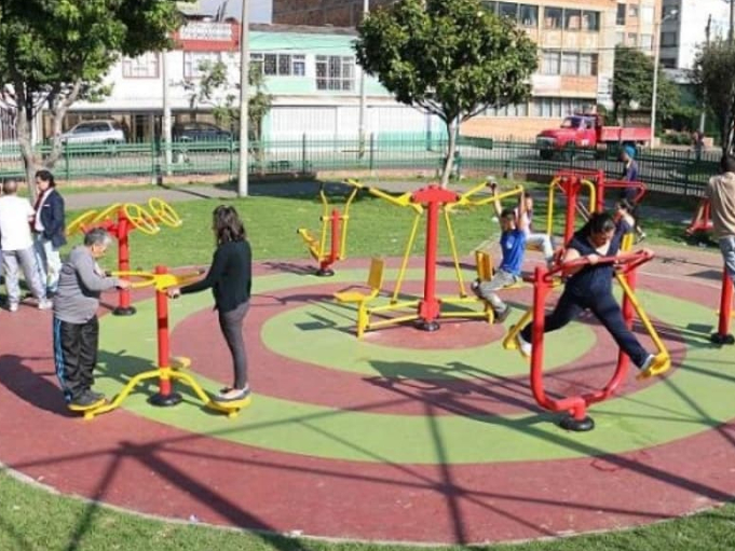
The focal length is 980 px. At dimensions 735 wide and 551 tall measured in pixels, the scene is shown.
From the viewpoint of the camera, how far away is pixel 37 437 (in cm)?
841

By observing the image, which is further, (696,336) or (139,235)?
(139,235)

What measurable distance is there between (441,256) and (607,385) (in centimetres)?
861

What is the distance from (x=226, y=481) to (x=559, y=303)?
136 inches

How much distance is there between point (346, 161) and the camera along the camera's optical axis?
34929 mm

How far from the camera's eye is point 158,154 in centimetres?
3171

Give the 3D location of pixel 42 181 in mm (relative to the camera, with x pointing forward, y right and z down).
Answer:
(12400, -4037, -1169)

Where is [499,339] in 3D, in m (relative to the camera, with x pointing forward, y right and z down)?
(11.77, 1.59, 0.77)

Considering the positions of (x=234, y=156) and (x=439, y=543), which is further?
(x=234, y=156)

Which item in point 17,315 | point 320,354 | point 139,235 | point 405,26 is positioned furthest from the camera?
point 405,26

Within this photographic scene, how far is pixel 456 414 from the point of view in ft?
29.7

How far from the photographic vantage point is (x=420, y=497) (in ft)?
23.4

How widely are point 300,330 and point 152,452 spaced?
4.29 m

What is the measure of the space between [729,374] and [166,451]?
19.6 feet

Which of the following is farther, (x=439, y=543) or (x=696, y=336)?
(x=696, y=336)

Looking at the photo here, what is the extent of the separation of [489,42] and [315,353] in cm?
1604

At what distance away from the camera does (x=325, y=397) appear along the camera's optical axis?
9.56m

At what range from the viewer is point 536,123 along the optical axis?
205ft

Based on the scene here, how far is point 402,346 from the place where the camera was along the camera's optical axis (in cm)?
1144

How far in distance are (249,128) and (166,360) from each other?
31427 mm

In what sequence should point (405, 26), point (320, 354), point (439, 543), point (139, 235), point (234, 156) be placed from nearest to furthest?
point (439, 543), point (320, 354), point (139, 235), point (405, 26), point (234, 156)

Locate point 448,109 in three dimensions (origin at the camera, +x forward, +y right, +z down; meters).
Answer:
(25.87, 2.15, -4.41)

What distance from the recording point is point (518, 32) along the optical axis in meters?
26.4
